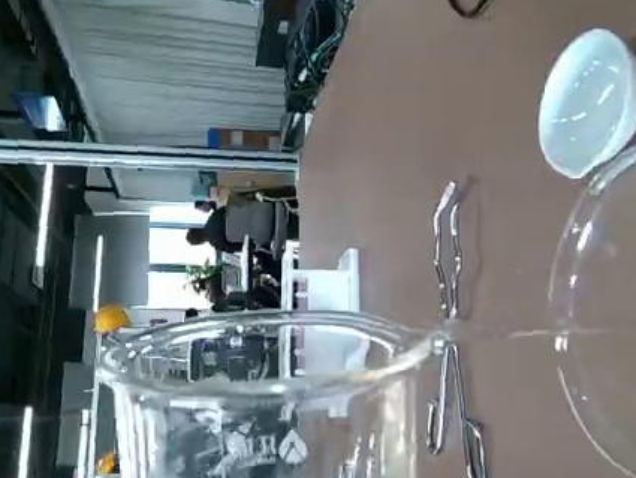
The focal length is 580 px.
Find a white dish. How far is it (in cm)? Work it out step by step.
Location: (593, 95)
Edge pixels: (558, 170), (622, 43)
Size in the image = sqrt((622 - 558)^2 + (170 - 43)^2) = 142 px
Actual size ≈ 6.3 cm
Distance from the camera = focal length * actual size / size in the image = 580 * 6.3 / 142 = 25.7 cm
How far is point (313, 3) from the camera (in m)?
0.97
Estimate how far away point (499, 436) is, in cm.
39.4
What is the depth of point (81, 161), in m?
1.26
